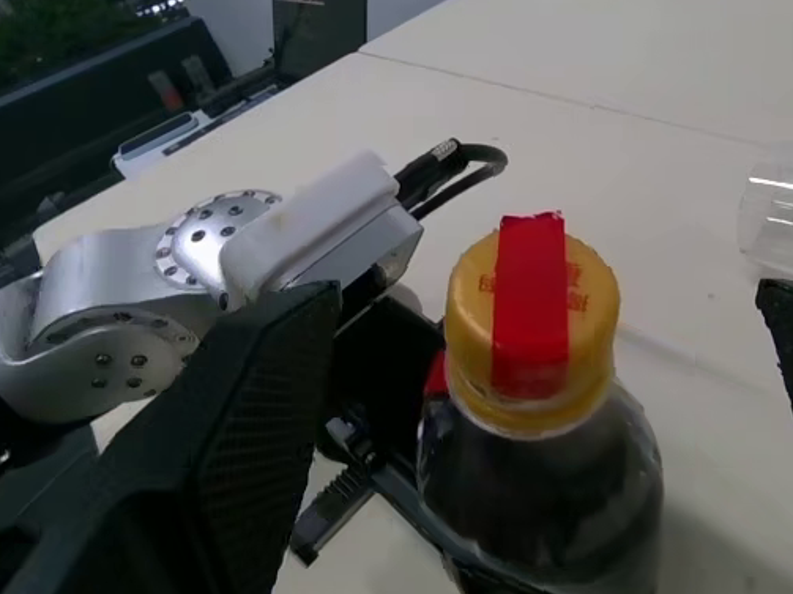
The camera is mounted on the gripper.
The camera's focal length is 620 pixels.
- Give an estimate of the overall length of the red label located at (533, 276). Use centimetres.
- 3.1 centimetres or so.
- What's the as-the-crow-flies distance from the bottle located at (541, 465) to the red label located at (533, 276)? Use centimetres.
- ~3.8 centimetres
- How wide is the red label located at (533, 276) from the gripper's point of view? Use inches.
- 0.5 inches or so.
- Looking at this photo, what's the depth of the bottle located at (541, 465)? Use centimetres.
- It's about 11.3 centimetres away.
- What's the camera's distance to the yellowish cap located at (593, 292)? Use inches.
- Roughly 3.9 inches.
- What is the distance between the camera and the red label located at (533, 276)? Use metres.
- It's roughly 0.100 metres from the lens.
